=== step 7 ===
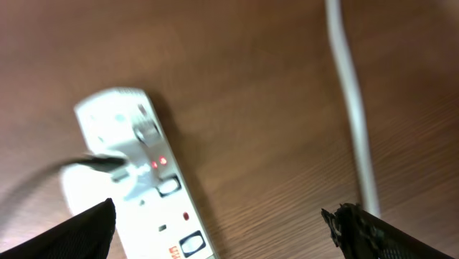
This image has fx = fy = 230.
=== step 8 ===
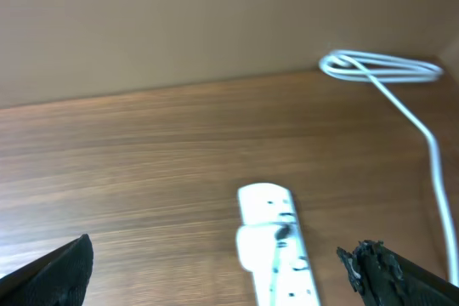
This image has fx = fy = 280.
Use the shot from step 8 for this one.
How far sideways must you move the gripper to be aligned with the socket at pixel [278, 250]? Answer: right by 2.2 inches
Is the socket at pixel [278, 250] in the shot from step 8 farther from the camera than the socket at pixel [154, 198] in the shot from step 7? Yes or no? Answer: yes
